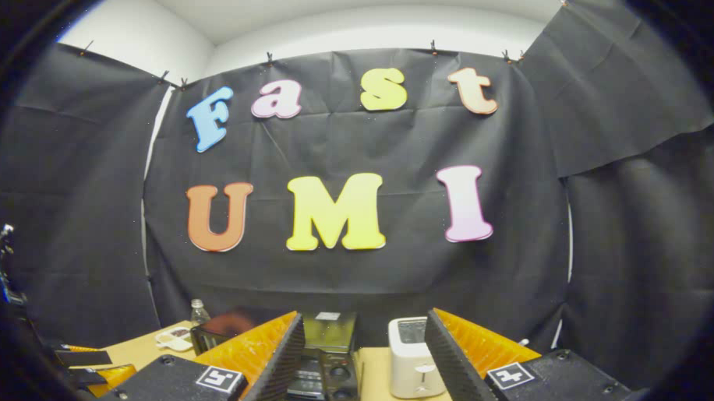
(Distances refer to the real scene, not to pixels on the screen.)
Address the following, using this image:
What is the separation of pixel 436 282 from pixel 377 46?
1.279m

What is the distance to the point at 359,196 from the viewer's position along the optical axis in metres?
0.885

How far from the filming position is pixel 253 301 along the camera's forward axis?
2.700ft

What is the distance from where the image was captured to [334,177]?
0.918 metres

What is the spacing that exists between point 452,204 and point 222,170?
3.035 feet

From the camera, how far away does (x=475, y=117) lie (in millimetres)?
892

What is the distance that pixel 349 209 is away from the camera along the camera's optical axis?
87.8 cm

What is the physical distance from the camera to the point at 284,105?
3.241ft

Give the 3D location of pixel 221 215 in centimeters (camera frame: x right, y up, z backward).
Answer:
(-54.4, -6.0, -90.8)

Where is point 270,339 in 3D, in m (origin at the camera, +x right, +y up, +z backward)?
(-0.044, -0.078, -0.103)

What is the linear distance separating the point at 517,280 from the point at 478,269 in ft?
0.586

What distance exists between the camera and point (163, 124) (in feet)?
3.096

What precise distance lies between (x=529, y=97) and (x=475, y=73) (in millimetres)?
279

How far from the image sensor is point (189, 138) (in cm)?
98.2

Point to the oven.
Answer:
(319, 371)

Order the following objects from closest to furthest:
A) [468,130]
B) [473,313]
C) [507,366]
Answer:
[507,366], [473,313], [468,130]

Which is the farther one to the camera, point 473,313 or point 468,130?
point 468,130

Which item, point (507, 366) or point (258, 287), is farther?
point (258, 287)
